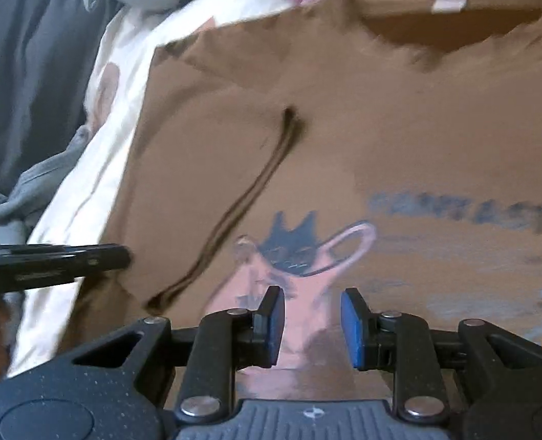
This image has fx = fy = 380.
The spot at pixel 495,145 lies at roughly 7 in from the camera.
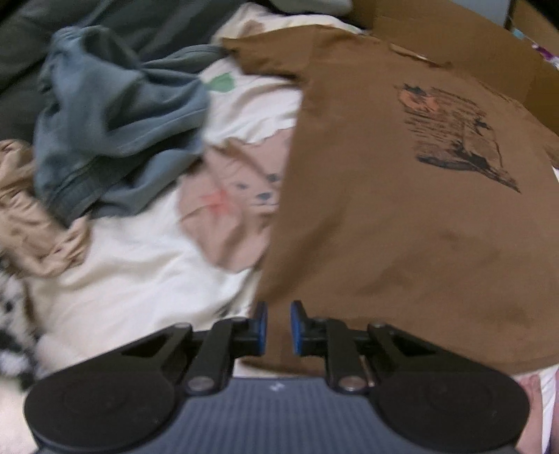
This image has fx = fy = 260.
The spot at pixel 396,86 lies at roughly 14 in from the camera.
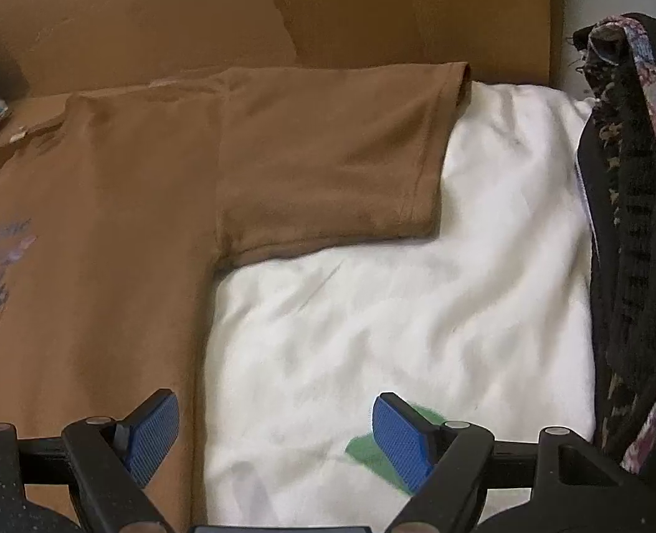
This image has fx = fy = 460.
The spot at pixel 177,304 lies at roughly 10 in from the camera.
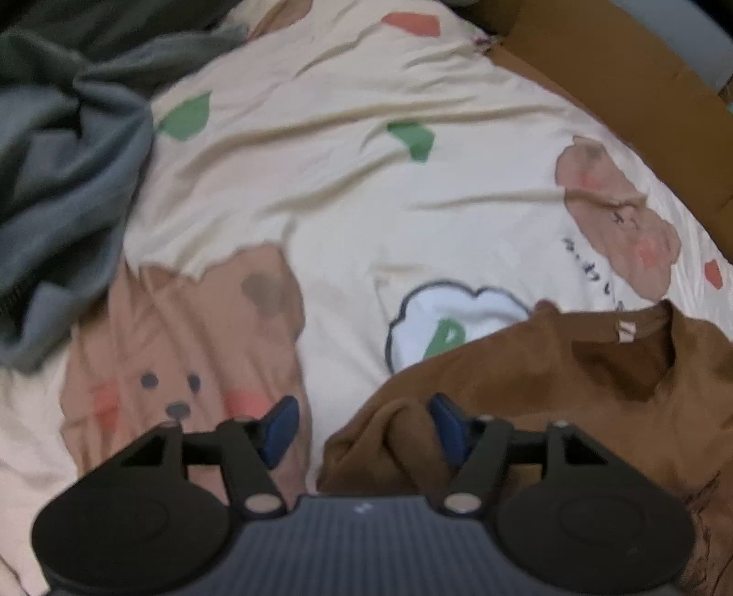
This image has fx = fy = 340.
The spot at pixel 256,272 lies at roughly 8 in from the camera.
